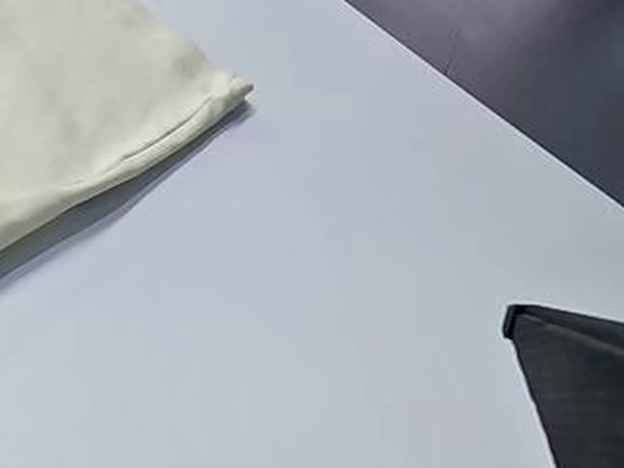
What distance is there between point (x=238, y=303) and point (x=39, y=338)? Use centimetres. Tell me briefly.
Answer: 8.0 cm
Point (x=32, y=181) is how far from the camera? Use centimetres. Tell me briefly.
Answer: Roughly 21.1 cm.
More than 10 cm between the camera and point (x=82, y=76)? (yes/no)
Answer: Yes
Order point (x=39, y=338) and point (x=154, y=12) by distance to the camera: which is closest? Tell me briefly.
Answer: Point (x=39, y=338) is closer.
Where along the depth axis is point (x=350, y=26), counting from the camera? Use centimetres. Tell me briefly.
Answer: 43.9 cm from the camera.
